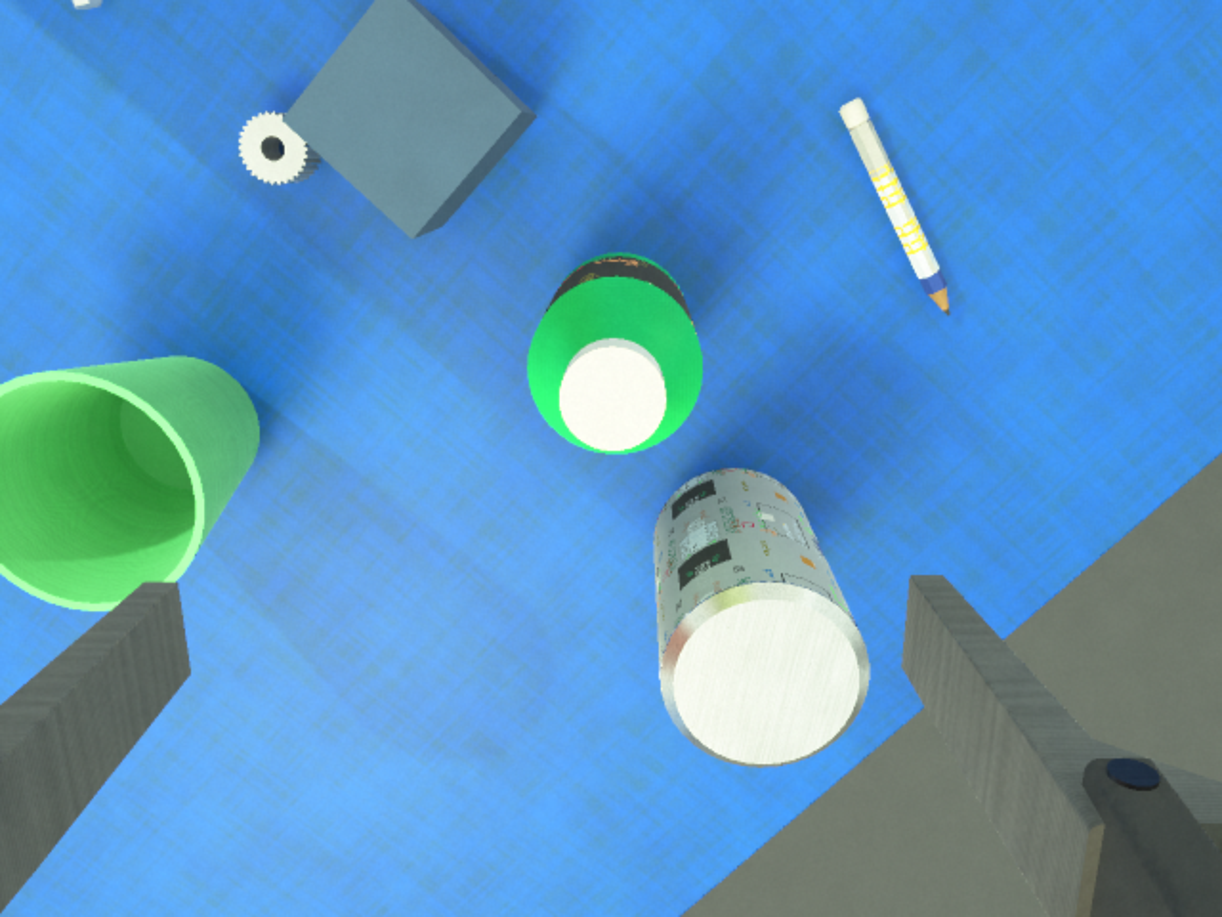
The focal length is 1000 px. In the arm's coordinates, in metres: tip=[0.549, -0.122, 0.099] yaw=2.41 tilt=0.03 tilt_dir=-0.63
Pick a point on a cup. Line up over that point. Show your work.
Cup: pixel (117, 474)
Where the gripper would land: (587, 399)
Error right in the picture ~ -0.198 m
Error up in the picture ~ -0.058 m
Picture right, in the arm's axes = (cos(yaw), sin(yaw)) = (cos(2.41), sin(2.41)) = (-0.744, 0.668)
Picture up, in the arm's axes = (-sin(yaw), cos(yaw)) = (-0.668, -0.744)
Move = error right * picture right + error up * picture up = -0.198 * (-0.744, 0.668) + (-0.058) * (-0.668, -0.744) = (0.186, -0.089) m
Target = tip + move = (0.549, -0.122) + (0.186, -0.089) = (0.735, -0.211) m
Length of the move = sqrt(0.186**2 + (-0.089)**2) = 0.206 m
Lined up already (within 0.02 m)? 0.206 >= 0.02, so no
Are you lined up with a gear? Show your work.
Gear: pixel (270, 155)
Where the gripper would land: (587, 399)
Error right in the picture ~ -0.122 m
Error up in the picture ~ 0.065 m
Picture right, in the arm's axes = (cos(yaw), sin(yaw)) = (cos(2.41), sin(2.41)) = (-0.744, 0.668)
Picture up, in the arm's axes = (-sin(yaw), cos(yaw)) = (-0.668, -0.744)
Move = error right * picture right + error up * picture up = -0.122 * (-0.744, 0.668) + 0.065 * (-0.668, -0.744) = (0.047, -0.130) m
Target = tip + move = (0.549, -0.122) + (0.047, -0.130) = (0.596, -0.252) m
Length of the move = sqrt(0.047**2 + (-0.130)**2) = 0.138 m
Lined up (within 0.02 m)? 0.138 >= 0.02, so no
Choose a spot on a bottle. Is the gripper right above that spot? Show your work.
Bottle: pixel (615, 356)
Where the gripper would land: (587, 399)
Error right in the picture ~ 0.008 m
Error up in the picture ~ 0.012 m
Picture right, in the arm's axes = (cos(yaw), sin(yaw)) = (cos(2.41), sin(2.41)) = (-0.744, 0.668)
Picture up, in the arm's axes = (-sin(yaw), cos(yaw)) = (-0.668, -0.744)
Move = error right * picture right + error up * picture up = 0.008 * (-0.744, 0.668) + 0.012 * (-0.668, -0.744) = (-0.014, -0.004) m
Target = tip + move = (0.549, -0.122) + (-0.014, -0.004) = (0.535, -0.126) m
Length of the move = sqrt((-0.014)**2 + (-0.004)**2) = 0.015 m
Lined up (within 0.02 m)? 0.015 < 0.02, so yes
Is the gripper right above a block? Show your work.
Block: pixel (409, 115)
Where the gripper would land: (587, 399)
Error right in the picture ~ -0.060 m
Error up in the picture ~ 0.078 m
Picture right, in the arm's axes = (cos(yaw), sin(yaw)) = (cos(2.41), sin(2.41)) = (-0.744, 0.668)
Picture up, in the arm's axes = (-sin(yaw), cos(yaw)) = (-0.668, -0.744)
Move = error right * picture right + error up * picture up = -0.060 * (-0.744, 0.668) + 0.078 * (-0.668, -0.744) = (-0.007, -0.098) m
Target = tip + move = (0.549, -0.122) + (-0.007, -0.098) = (0.542, -0.220) m
Length of the move = sqrt((-0.007)**2 + (-0.098)**2) = 0.098 m
Lined up (within 0.02 m)? 0.098 >= 0.02, so no
